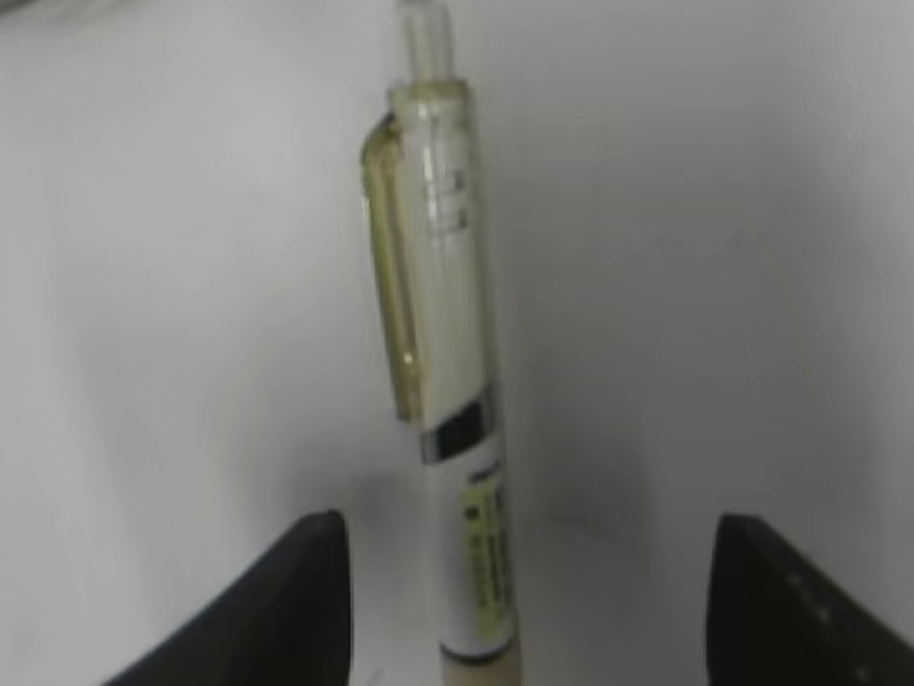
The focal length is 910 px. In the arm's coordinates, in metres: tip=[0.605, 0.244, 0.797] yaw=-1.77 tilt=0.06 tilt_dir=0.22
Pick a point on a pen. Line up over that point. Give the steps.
Pen: at (453, 408)
Going straight down, the gripper lands at: (525, 505)
Error right in the image ≈ -0.011 m
Error up in the image ≈ 0.018 m
Image right, in the arm's axes = (cos(yaw), sin(yaw)) = (cos(-1.77), sin(-1.77)) = (-0.198, -0.980)
Image up, in the arm's axes = (-sin(yaw), cos(yaw)) = (0.980, -0.198)
Move = error right × image right + error up × image up = -0.011 × (-0.198, -0.980) + 0.018 × (0.980, -0.198) = (0.020, 0.007) m
Target = tip + move = (0.605, 0.244) + (0.020, 0.007) = (0.625, 0.251) m
Distance to move = √(0.020² + 0.007²) = 0.021 m
Lined up before moving (within 0.02 m)? 0.021 ≥ 0.02, so no
